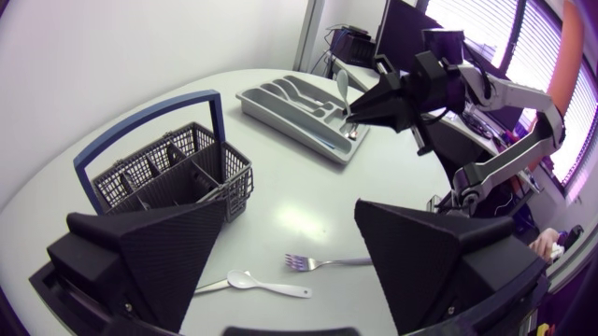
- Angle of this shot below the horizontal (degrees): 44°
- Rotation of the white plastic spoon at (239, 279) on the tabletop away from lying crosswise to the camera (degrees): 8°
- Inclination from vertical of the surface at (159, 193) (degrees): 3°
